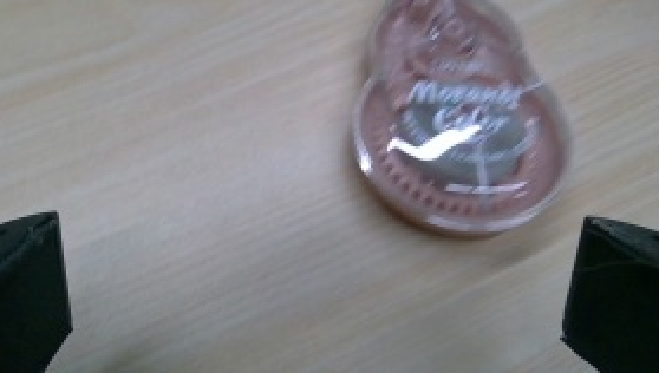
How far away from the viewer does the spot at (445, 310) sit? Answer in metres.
0.117m

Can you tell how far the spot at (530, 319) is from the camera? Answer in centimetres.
11.9cm

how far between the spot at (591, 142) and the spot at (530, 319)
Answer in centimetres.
5.6cm

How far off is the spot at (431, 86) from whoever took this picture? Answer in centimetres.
12.7cm

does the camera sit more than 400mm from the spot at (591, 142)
nope

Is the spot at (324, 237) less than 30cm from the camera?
yep

